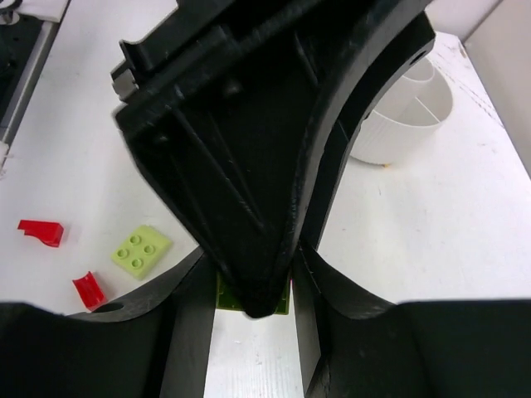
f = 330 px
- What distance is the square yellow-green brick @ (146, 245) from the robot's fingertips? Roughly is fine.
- 19 cm.
